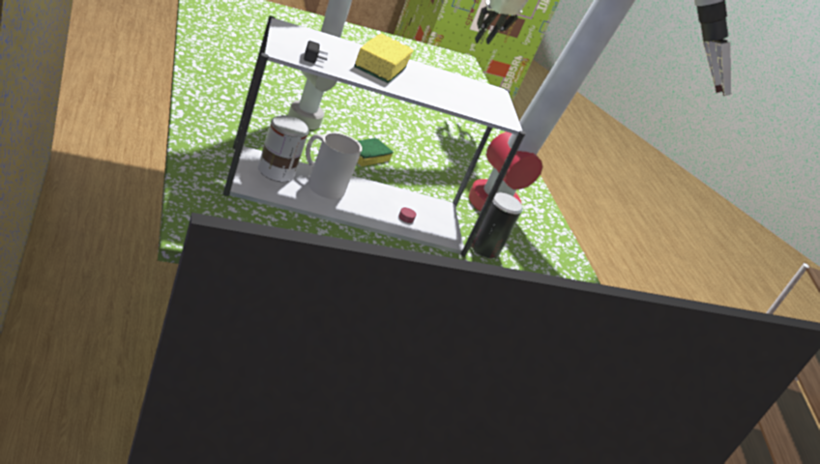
The camera is separated from the point at 318,175 by 1.62 metres.
The z-distance from the camera to the charger at pixel 313,52 is 1.42 metres.
In the depth comparison of the mug at pixel 333,163 and the point at 113,168, the closer one is the mug at pixel 333,163.
Along the camera's viewing axis, the can at pixel 497,226 is 1.64 metres out.
The sponge at pixel 383,58 sits 1.46 metres from the camera.
